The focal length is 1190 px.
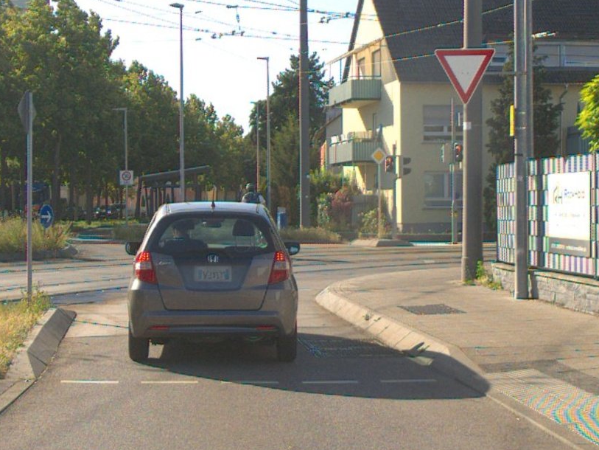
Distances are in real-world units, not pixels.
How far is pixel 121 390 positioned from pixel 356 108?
165 feet

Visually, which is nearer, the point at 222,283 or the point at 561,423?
the point at 561,423

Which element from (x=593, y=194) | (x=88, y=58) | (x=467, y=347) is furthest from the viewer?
(x=88, y=58)

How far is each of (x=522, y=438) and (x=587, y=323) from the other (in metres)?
5.65

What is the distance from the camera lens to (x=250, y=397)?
31.7 feet

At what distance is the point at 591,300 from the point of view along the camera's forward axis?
48.1 feet

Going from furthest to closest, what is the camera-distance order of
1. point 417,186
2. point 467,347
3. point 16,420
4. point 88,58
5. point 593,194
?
point 88,58
point 417,186
point 593,194
point 467,347
point 16,420

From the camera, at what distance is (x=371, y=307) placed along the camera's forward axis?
644 inches

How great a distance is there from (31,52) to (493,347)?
185ft

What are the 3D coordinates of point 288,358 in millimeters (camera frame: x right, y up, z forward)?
(-107, -1216, 11437)

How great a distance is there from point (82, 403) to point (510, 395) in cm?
342

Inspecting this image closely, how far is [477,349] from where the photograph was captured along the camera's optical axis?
458 inches

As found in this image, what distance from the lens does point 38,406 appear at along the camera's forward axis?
9045 millimetres

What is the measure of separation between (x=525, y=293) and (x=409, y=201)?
117 ft

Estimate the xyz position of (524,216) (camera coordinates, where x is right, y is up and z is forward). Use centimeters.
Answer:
(310, 12, 1659)

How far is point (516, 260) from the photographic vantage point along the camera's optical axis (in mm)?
17391

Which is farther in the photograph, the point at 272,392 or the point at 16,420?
the point at 272,392

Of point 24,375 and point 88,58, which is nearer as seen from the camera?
point 24,375

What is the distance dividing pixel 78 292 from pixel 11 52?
4844 centimetres

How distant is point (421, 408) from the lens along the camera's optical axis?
9230 millimetres

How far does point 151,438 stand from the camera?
26.1 feet

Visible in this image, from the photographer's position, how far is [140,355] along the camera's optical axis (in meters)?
11.2

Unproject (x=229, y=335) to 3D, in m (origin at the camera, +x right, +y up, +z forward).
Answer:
(-0.64, -0.96, 10.95)
